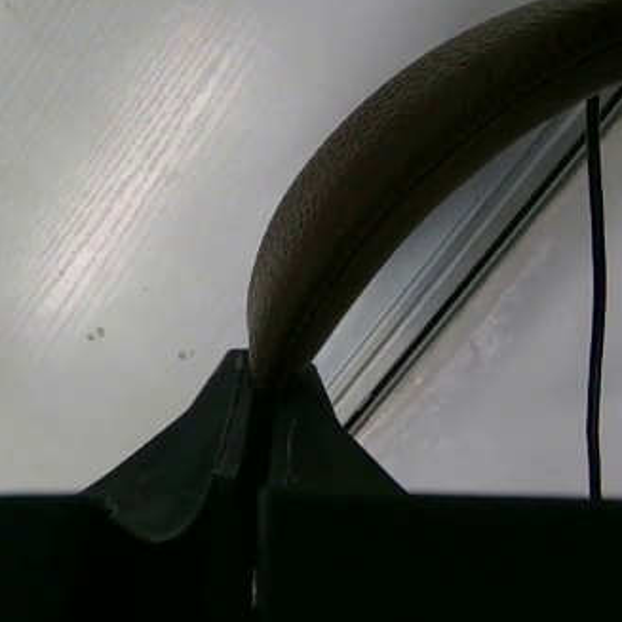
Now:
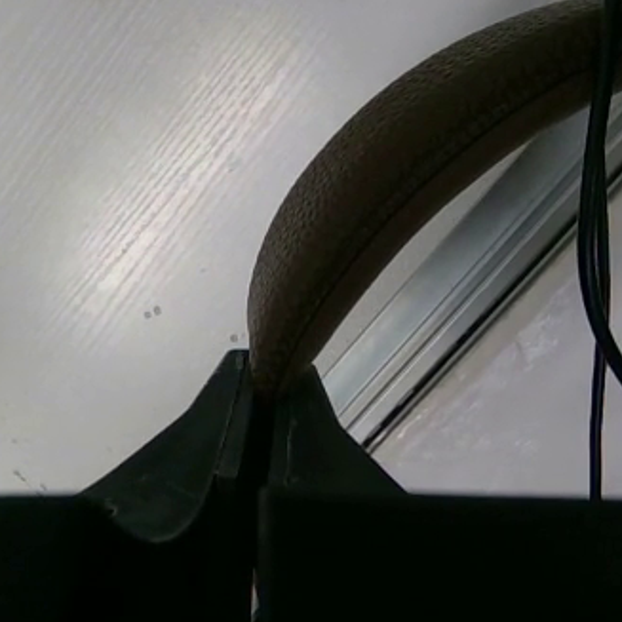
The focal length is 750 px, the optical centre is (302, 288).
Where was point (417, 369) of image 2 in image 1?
[372, 375]
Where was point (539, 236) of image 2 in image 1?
[487, 233]
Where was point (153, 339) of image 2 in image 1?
[98, 362]
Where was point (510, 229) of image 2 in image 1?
[458, 227]
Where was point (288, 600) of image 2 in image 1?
on the gripper
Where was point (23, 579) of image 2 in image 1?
on the gripper
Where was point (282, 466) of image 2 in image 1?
on the gripper
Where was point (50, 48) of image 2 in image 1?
out of view
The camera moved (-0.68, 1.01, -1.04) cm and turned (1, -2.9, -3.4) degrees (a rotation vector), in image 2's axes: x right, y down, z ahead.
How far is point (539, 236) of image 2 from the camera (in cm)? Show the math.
Match in image 1: (487, 233)
Lens distortion: small
Corrected for the turn = (487, 233) rotated by (-1, 2.9, 3.4) degrees = (530, 258)
Shift in y = 258 - 236 = 22 px
Pixels from centre = 258 - 288 = -30 px
Depth = (focal length × move down - pixels from centre × move ahead) / shift = (750 × 1.01 - (-30) × (-1.04)) / 22 = (757.5 - 31.2) / 22 = 726.3 / 22 = 33.0 cm
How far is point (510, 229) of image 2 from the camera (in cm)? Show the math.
Match in image 1: (458, 227)
Lens distortion: small
Corrected for the turn = (458, 227) rotated by (-1, 2.9, 3.4) degrees = (501, 250)
Shift in y = 250 - 229 = 21 px
Pixels from centre = 250 - 288 = -38 px
Depth = (focal length × move down - pixels from centre × move ahead) / shift = (750 × 1.01 - (-38) × (-1.04)) / 21 = (757.5 - 39.52) / 21 = 717.98 / 21 = 34.2 cm
